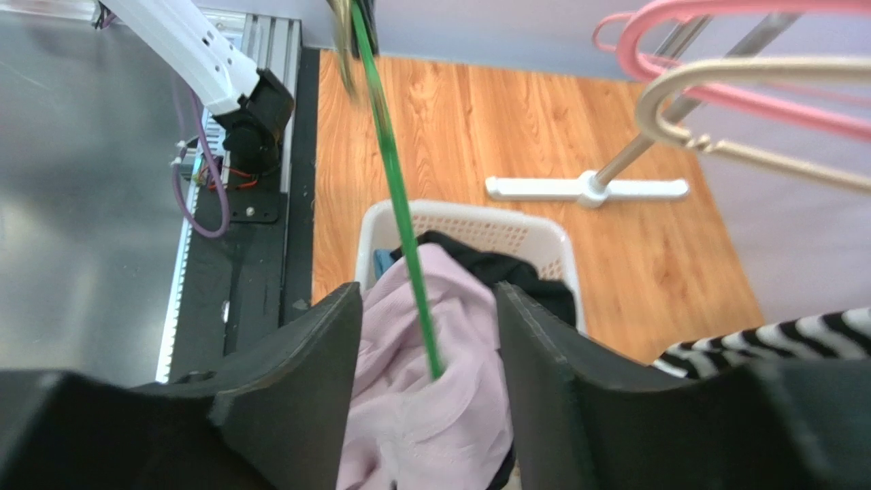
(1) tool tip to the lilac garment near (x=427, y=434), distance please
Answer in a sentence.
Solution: The lilac garment near (x=427, y=434) lies roughly 27.7 centimeters from the fingertips.
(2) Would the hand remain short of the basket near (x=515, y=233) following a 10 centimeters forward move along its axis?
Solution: yes
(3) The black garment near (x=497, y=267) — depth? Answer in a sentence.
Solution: The distance from the camera to the black garment near (x=497, y=267) is 50.8 centimeters.
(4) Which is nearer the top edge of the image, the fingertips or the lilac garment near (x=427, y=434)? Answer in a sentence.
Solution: The fingertips are closer to the top edge than the lilac garment near (x=427, y=434).
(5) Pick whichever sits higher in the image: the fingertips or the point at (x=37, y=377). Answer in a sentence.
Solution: In the image, the fingertips appear higher than the point at (x=37, y=377).
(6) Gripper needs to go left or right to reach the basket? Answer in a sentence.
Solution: With the gripper as reference, the basket sits to the right.
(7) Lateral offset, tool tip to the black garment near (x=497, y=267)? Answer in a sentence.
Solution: I need to move sideways to line up with the black garment near (x=497, y=267), and the move is 7.8 centimeters right.
